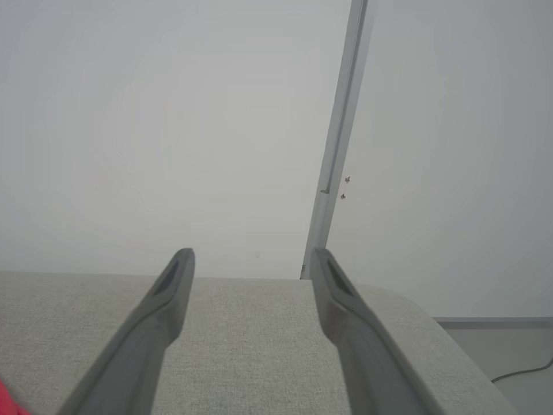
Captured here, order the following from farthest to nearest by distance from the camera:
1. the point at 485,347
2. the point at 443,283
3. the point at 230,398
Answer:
the point at 485,347, the point at 443,283, the point at 230,398

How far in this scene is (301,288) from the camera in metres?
0.45

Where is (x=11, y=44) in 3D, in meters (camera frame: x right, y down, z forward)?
(-0.412, -0.257, 0.395)

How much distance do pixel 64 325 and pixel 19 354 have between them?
0.158 feet

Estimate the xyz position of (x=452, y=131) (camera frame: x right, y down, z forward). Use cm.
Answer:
(39.2, -16.9, 67.9)

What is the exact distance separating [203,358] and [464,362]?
0.31 metres

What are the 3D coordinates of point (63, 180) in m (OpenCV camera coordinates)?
(-0.389, -0.049, 0.486)

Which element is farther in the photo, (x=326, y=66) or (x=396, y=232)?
(x=396, y=232)

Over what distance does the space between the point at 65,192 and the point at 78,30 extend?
0.28m

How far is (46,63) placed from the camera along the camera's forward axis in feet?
1.37

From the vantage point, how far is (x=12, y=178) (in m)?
0.47

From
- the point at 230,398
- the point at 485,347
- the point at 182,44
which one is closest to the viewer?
the point at 230,398

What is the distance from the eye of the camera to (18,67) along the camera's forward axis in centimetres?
40.8

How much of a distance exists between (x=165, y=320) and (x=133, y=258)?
0.56m

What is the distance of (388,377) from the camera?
64mm

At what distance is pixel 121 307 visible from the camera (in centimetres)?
34.1

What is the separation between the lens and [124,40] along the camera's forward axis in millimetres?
432

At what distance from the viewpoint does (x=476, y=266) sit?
34.15 inches

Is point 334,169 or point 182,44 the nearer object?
point 182,44

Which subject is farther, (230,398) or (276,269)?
(276,269)

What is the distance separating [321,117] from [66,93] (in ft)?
1.46

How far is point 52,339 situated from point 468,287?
1.02 metres

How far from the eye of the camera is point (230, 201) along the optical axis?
0.57 m
